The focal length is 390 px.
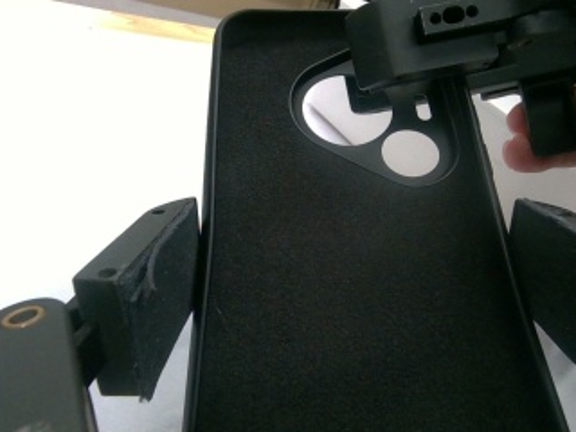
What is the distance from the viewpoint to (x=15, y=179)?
7.58 inches

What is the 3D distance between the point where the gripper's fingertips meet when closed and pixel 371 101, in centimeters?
5.2

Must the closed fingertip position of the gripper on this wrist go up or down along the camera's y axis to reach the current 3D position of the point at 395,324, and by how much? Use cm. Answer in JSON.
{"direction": "down", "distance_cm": 2.2}

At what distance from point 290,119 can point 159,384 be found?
4.22 inches

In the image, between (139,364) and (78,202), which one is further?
(78,202)

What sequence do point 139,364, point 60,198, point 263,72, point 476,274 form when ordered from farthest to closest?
point 60,198
point 263,72
point 476,274
point 139,364

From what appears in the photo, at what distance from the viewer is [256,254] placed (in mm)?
92

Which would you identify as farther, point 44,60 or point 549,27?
point 44,60

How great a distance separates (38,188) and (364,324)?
177 millimetres

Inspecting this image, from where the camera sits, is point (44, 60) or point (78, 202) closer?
point (78, 202)

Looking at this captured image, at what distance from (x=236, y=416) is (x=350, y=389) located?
2.4 centimetres

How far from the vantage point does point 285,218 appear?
0.10 m

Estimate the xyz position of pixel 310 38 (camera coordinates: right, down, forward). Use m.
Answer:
(0.007, -0.054, 0.118)

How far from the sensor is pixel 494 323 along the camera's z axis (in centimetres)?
8.4

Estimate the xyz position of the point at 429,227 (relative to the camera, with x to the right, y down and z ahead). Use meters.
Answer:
(0.034, 0.003, 0.093)

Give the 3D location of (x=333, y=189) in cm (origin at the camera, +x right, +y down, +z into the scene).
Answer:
(1.2, -0.7, 9.8)

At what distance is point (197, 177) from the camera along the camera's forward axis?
239 millimetres

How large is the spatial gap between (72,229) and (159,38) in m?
0.25

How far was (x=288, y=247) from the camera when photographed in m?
0.09

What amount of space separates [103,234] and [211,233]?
0.11 m

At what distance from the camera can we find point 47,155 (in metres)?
0.21

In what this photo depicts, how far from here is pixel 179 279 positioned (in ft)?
0.26

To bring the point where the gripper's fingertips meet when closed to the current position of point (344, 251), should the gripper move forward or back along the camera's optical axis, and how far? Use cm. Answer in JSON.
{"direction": "back", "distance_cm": 1.9}

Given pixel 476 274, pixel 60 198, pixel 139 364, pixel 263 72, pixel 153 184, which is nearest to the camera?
pixel 139 364

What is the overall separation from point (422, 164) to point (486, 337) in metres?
0.21

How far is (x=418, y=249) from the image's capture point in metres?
0.09

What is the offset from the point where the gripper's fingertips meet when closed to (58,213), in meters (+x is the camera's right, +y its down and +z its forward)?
(-0.123, -0.003, 0.076)
